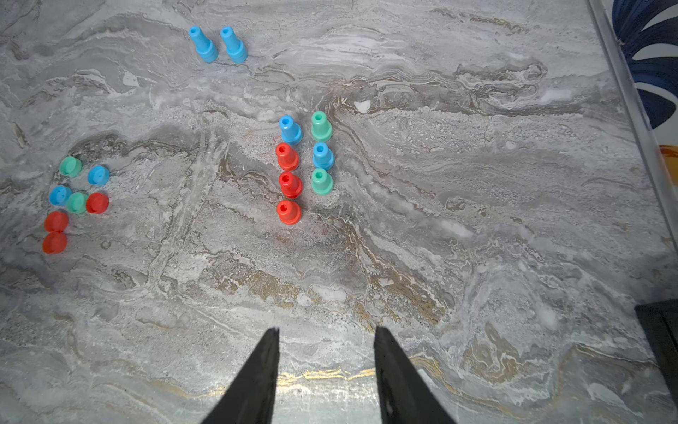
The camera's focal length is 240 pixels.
- Which side should I shove the round red plastic cap near (57,218) from, right or left, so it slides out of the frame across the more distant side edge?
A: left
B: right
- A
- Would a right-to-left scan of this photo reach the round red plastic cap near (57,218) before the green cap near (321,180)?
A: yes
B: no
- B
- In a Ken Burns effect going from the blue cap near (97,177) to the green cap near (321,180), does the view drift right or left?
A: right
B: left
- A
